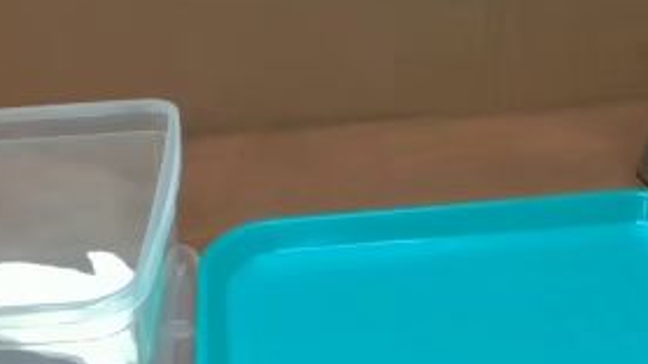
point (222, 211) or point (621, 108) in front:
point (222, 211)
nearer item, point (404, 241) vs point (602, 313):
point (602, 313)
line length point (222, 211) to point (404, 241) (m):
0.122
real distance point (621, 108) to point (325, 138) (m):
0.236
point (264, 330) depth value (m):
0.377
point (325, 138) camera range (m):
0.588
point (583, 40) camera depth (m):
0.610
